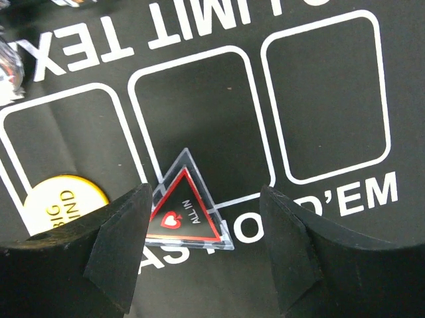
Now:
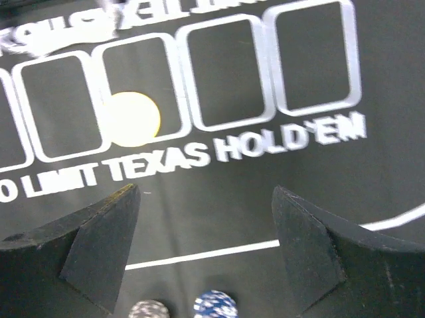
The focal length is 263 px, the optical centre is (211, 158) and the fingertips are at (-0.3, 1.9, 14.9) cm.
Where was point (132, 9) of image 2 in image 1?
[45, 49]
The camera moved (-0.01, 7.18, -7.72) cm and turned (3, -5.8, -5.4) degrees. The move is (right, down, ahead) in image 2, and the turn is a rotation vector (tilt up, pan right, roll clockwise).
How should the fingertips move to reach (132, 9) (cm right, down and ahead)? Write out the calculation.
In image 1: (45, 49)
Lens distortion: small
Without the rotation = (45, 49) rotated by (-3, 5.8, 5.4) degrees = (92, 57)
Disparity in y = 57 - 9 = 48 px
Pixels from centre = 57 - 158 = -101 px
Depth = (focal length * move down - pixels from centre * move ahead) / disparity = (263 * 7.18 - (-101) * (-7.72)) / 48 = (1888.34 - 779.72) / 48 = 1108.62 / 48 = 23.1 cm
Right of the camera: about -7.0 cm
Down from the camera: about -13.3 cm
From the fingertips = (right, down, depth) - fingertips = (-7.0, -13.3, 23.1) - (-0.3, 1.9, 14.9) = (-6.7, -15.2, 8.2) cm
Is that point where the fingertips would close? no
